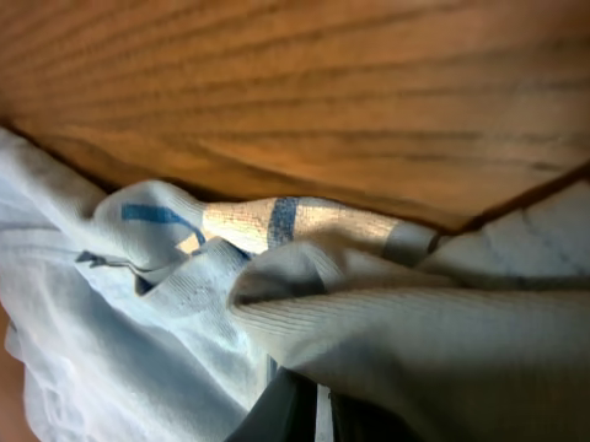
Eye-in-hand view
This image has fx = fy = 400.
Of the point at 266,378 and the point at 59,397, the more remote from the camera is the point at 59,397.
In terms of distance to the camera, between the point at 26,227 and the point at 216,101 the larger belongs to the point at 26,227.
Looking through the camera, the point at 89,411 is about 20.6 cm away.
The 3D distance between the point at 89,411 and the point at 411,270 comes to 19.7 cm.
